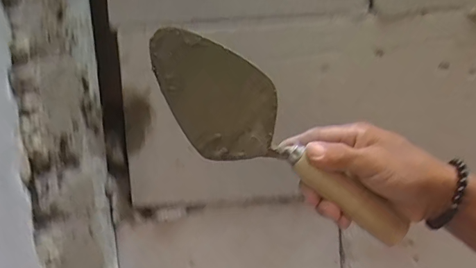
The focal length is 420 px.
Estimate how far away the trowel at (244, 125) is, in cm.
36.1
